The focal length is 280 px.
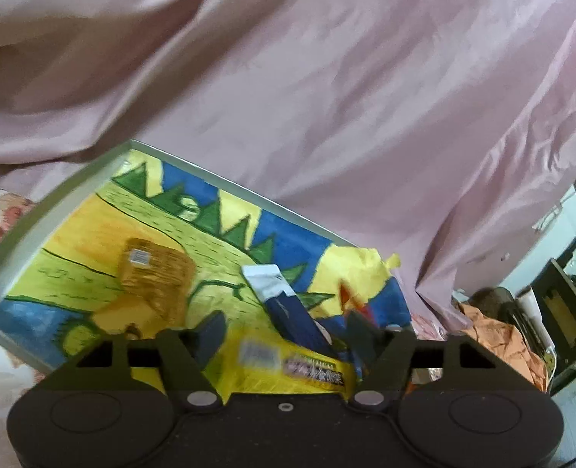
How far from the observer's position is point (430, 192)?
0.451 m

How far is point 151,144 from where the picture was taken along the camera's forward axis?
0.314m

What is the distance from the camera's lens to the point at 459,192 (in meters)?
0.498

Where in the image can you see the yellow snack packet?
[283,363]

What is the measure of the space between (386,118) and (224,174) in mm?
220

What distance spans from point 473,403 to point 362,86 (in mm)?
355

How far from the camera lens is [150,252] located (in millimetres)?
207

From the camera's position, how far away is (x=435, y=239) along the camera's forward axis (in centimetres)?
54.8

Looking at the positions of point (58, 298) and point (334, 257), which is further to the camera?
point (334, 257)

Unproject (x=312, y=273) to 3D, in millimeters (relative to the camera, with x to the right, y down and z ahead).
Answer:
(28, 45, 323)

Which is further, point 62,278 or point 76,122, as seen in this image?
point 76,122

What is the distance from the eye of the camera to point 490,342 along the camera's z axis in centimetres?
52.3

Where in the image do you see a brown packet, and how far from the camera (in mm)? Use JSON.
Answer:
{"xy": [153, 271], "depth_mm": 195}

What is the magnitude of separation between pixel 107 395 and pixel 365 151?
1.199 feet

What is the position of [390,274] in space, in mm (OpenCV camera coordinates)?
(130, 51, 344)

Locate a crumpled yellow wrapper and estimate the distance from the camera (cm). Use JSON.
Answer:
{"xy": [359, 266], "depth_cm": 35.0}

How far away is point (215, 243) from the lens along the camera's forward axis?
0.274 m

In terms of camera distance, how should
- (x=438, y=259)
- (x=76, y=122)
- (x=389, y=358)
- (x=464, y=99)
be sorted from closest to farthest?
(x=389, y=358)
(x=76, y=122)
(x=464, y=99)
(x=438, y=259)

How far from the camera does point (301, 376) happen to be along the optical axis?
17.6 cm

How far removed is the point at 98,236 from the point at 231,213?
0.501ft

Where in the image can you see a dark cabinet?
[561, 304]

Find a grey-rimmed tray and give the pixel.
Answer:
(28,229)
